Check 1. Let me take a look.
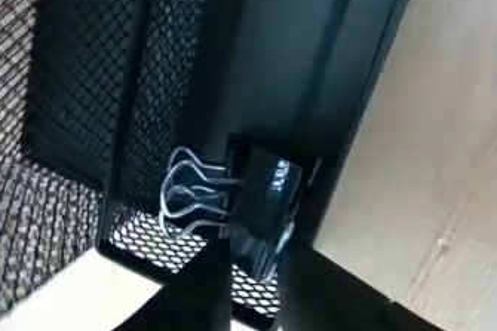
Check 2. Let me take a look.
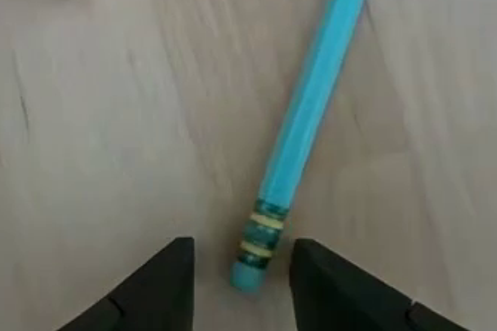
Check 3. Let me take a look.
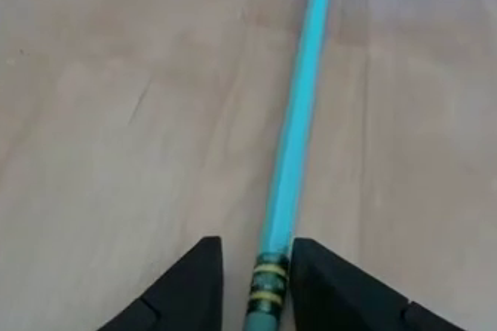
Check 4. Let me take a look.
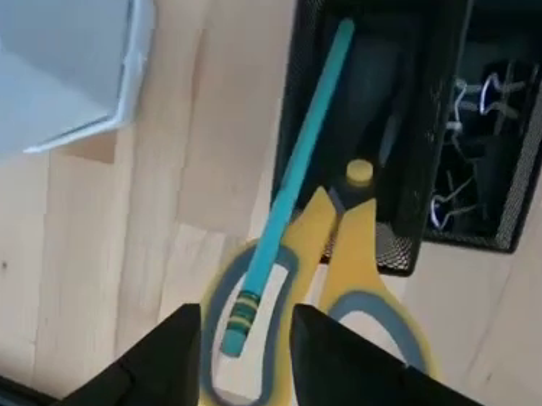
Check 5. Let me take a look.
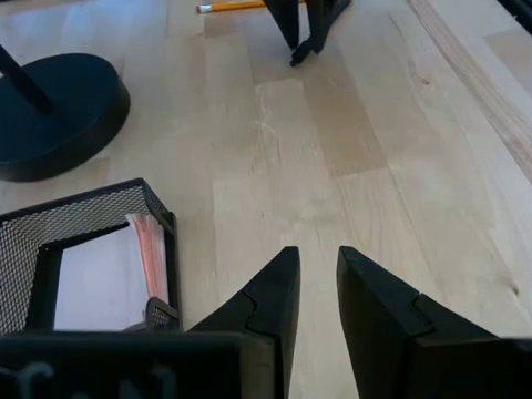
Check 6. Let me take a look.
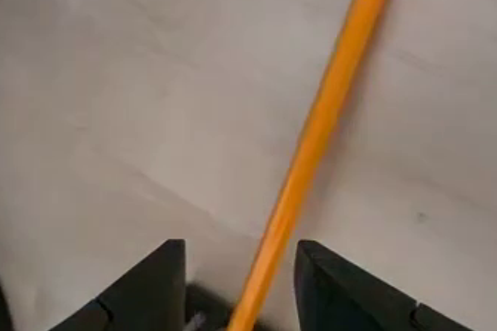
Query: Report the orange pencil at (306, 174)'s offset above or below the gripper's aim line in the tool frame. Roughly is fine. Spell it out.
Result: one centimetre up
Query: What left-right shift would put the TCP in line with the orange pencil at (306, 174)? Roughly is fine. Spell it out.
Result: two centimetres to the right
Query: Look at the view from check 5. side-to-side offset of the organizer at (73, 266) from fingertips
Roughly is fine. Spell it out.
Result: sixteen centimetres to the left
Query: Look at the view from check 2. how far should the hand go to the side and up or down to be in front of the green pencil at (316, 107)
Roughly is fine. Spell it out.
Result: one centimetre to the right, three centimetres up
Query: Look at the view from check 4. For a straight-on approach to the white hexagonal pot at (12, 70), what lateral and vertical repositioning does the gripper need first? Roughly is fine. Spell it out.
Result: eight centimetres to the left, six centimetres up
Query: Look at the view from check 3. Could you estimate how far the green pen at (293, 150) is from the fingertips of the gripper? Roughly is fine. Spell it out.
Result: three centimetres
